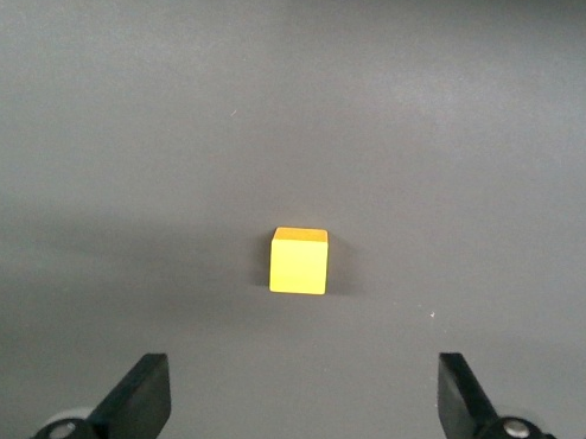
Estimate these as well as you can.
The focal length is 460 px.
Checking the spot at pixel (297, 265) against the spot at pixel (577, 424), the farther from the camera turns out to be the spot at pixel (577, 424).
Measured in 3D, the distance from the spot at pixel (577, 424) to the spot at pixel (78, 376) is 539 millimeters.
The spot at pixel (558, 161) has a depth from the camera of 432 millimeters.
A straight line from the spot at pixel (233, 280) to the spot at pixel (281, 24) would be 252 millimeters long.
Comparing the spot at pixel (78, 376) and the spot at pixel (241, 16), the more distant object is the spot at pixel (78, 376).
Measured from the camera, the spot at pixel (233, 280) is 471 millimeters away.
In this image, the depth of the spot at pixel (281, 24) is roughly 421 millimeters.
The distance of the spot at pixel (297, 265) from the spot at pixel (241, 16) is about 234 millimeters.
